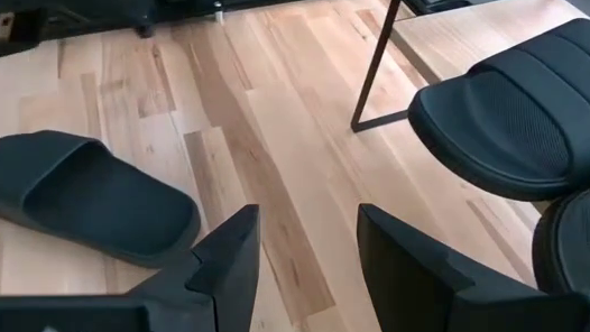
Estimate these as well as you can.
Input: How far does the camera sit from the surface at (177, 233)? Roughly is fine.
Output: ~0.32 meters
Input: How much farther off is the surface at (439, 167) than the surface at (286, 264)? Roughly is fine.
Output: ~0.08 meters
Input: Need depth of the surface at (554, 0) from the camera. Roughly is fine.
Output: ~0.37 meters
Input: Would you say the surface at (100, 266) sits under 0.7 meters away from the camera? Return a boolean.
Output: true
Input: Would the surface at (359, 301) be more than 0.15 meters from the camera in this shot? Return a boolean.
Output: true
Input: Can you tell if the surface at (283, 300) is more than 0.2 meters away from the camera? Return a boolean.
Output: true
